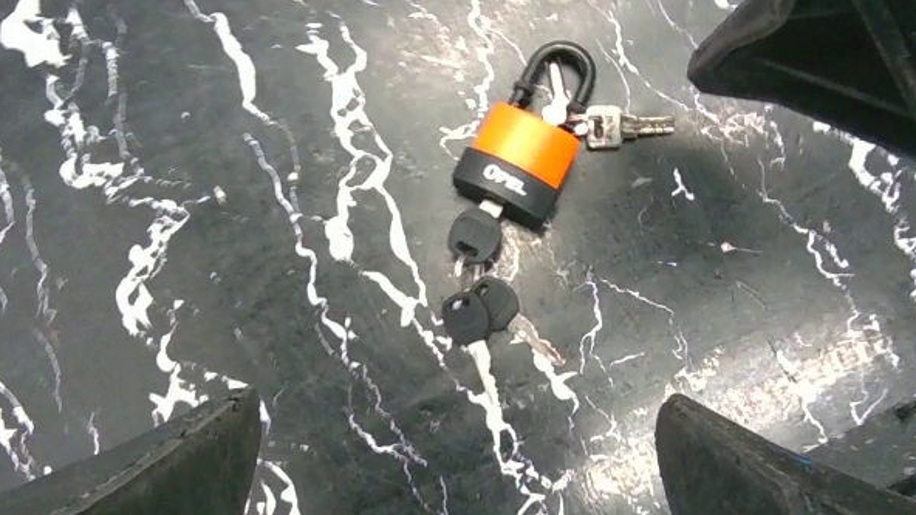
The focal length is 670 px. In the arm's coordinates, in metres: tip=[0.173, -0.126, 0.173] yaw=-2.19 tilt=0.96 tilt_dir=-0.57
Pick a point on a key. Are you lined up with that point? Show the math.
Key: pixel (607, 127)
Where the gripper would land, going straight down: (485, 392)
Offset right in the picture ≈ 0.057 m
Offset up in the picture ≈ 0.120 m
Picture right, in the arm's axes = (cos(yaw), sin(yaw)) = (cos(-2.19), sin(-2.19)) = (-0.580, -0.814)
Picture up, in the arm's axes = (-sin(yaw), cos(yaw)) = (0.814, -0.580)
Move = offset right × picture right + offset up × picture up = 0.057 × (-0.580, -0.814) + 0.120 × (0.814, -0.580) = (0.065, -0.116) m
Target = tip + move = (0.173, -0.126) + (0.065, -0.116) = (0.238, -0.242) m
Distance to move = √(0.065² + (-0.116)²) = 0.133 m
Lined up (within 0.02 m)? 0.133 ≥ 0.02, so no
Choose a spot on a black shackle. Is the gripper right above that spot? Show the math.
Black shackle: pixel (567, 50)
Where the gripper would land, going straight down: (485, 392)
Offset right in the picture ≈ 0.038 m
Offset up in the picture ≈ 0.156 m
Picture right, in the arm's axes = (cos(yaw), sin(yaw)) = (cos(-2.19), sin(-2.19)) = (-0.580, -0.814)
Picture up, in the arm's axes = (-sin(yaw), cos(yaw)) = (0.814, -0.580)
Move = offset right × picture right + offset up × picture up = 0.038 × (-0.580, -0.814) + 0.156 × (0.814, -0.580) = (0.105, -0.121) m
Target = tip + move = (0.173, -0.126) + (0.105, -0.121) = (0.278, -0.247) m
Distance to move = √(0.105² + (-0.121)²) = 0.160 m
Lined up (within 0.02 m)? 0.160 ≥ 0.02, so no
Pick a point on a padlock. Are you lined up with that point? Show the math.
Padlock: pixel (512, 169)
Where the gripper would land, going straight down: (485, 392)
Offset right in the picture ≈ 0.013 m
Offset up in the picture ≈ 0.095 m
Picture right, in the arm's axes = (cos(yaw), sin(yaw)) = (cos(-2.19), sin(-2.19)) = (-0.580, -0.814)
Picture up, in the arm's axes = (-sin(yaw), cos(yaw)) = (0.814, -0.580)
Move = offset right × picture right + offset up × picture up = 0.013 × (-0.580, -0.814) + 0.095 × (0.814, -0.580) = (0.070, -0.066) m
Target = tip + move = (0.173, -0.126) + (0.070, -0.066) = (0.243, -0.192) m
Distance to move = √(0.070² + (-0.066)²) = 0.096 m
Lined up (within 0.02 m)? 0.096 ≥ 0.02, so no
